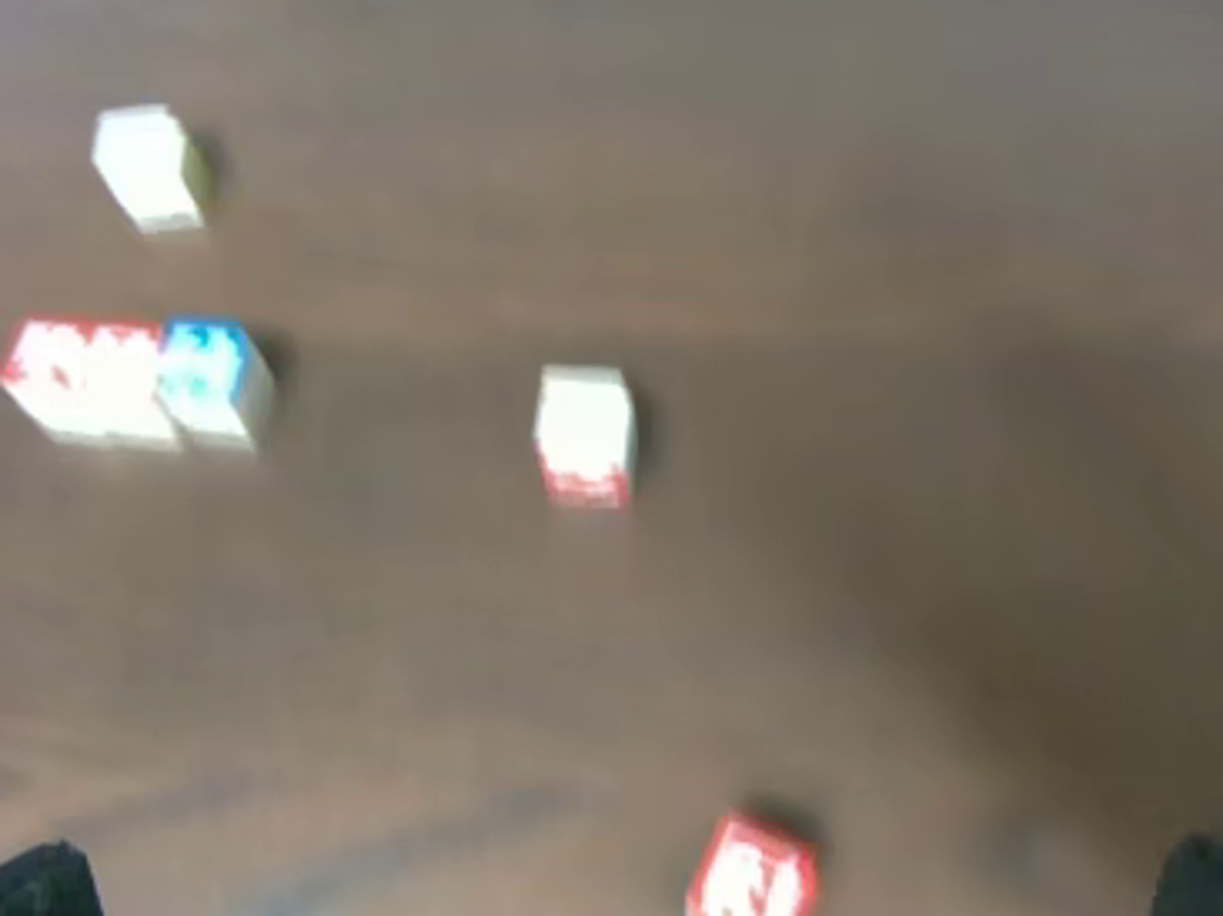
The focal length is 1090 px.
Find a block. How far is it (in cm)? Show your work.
Pixel: (589, 416)
Edges: (584, 369), (584, 506)
Apparent size = 506 − 369 = 137 px
Real size ≈ 5.1 cm
Distance = focal length × real size ÷ apparent size = 1090 × 5.1 ÷ 137 = 40.6 cm
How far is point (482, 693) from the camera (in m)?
0.379
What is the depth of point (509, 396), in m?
0.430
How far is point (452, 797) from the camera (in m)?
0.364
